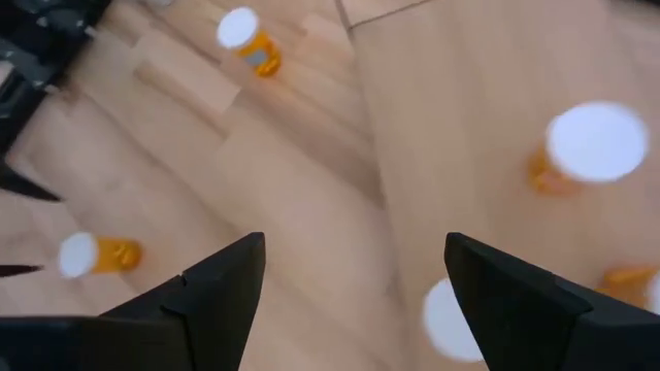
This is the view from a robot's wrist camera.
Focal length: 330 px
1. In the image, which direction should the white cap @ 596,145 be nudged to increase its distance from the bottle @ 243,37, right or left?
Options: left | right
right
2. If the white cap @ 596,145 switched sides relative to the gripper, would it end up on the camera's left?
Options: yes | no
yes
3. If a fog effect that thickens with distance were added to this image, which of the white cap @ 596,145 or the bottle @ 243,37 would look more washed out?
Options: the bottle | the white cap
the bottle
